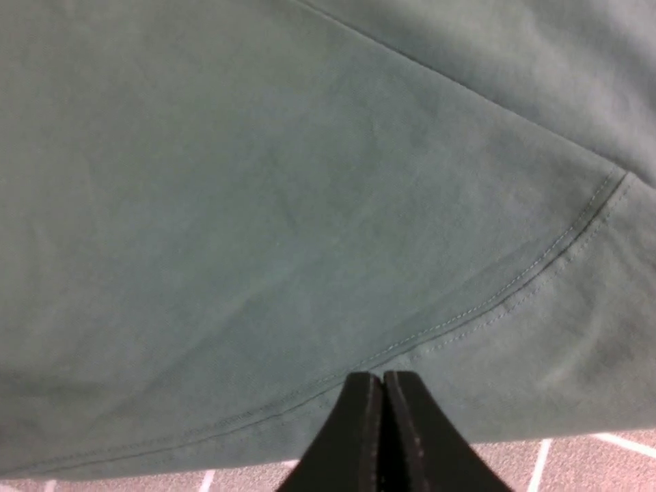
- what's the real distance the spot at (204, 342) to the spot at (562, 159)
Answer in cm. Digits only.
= 13.4
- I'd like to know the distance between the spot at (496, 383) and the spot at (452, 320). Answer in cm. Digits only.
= 2.4
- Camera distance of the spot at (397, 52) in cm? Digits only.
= 22.2
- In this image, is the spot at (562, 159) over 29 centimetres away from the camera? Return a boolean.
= false
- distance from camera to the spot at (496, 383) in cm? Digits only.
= 19.3
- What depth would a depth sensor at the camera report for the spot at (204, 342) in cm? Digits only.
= 20.4
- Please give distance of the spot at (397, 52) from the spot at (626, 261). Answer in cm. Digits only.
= 10.6
